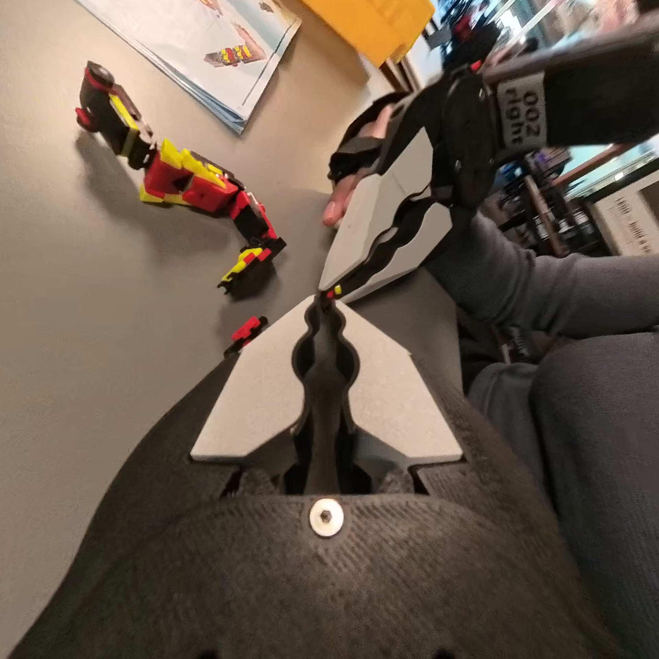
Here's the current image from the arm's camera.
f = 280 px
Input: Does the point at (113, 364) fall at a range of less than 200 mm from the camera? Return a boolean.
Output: True
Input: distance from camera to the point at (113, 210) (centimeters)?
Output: 12.4 cm.
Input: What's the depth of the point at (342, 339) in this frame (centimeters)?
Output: 10.4 cm.
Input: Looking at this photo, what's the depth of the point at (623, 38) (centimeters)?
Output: 11.5 cm.
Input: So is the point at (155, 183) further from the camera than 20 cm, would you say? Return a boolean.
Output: False
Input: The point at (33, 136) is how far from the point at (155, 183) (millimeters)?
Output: 45 mm.
